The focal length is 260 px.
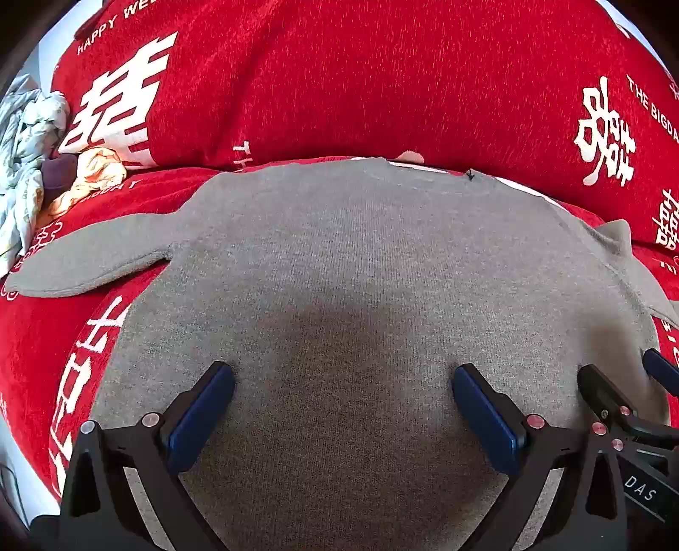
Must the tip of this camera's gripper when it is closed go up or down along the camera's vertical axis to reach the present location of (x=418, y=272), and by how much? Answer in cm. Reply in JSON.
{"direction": "up", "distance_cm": 4.5}

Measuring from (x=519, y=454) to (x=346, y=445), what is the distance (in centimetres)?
6.4

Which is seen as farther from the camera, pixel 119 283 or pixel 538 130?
pixel 538 130

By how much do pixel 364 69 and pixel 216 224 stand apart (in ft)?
0.830

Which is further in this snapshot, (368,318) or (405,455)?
(368,318)

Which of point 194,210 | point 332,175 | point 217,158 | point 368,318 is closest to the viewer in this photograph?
point 368,318

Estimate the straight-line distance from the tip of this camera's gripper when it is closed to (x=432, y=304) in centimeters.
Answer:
5.6

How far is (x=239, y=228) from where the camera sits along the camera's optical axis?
18.6cm

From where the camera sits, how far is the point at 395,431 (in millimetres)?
92

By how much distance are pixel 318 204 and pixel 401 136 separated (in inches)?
7.21

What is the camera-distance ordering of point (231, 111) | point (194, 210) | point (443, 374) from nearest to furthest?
point (443, 374) < point (194, 210) < point (231, 111)

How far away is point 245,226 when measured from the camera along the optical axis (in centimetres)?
18.7

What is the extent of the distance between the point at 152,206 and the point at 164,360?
268mm

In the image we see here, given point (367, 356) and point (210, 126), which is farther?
point (210, 126)

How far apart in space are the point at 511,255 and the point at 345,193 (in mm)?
151

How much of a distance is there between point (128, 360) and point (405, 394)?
0.146m

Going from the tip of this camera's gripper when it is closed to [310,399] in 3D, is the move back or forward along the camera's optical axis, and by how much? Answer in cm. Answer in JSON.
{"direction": "back", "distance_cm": 2.9}

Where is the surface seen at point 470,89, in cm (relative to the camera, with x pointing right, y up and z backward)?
(15.8, 24.6, -22.2)

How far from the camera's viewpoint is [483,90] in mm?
219

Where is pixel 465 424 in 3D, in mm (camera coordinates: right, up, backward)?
(52, -57, -92)

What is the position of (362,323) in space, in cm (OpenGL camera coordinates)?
(1.0, -1.7, -12.7)

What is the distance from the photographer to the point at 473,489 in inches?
2.85

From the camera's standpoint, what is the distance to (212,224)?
0.624 ft

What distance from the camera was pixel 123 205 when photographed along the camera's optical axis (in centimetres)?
26.6

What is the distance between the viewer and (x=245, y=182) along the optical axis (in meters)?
0.249

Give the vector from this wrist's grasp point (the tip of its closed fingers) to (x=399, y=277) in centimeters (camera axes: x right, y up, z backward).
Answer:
(3.4, 4.2, -1.8)

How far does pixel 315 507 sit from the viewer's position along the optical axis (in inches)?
2.85
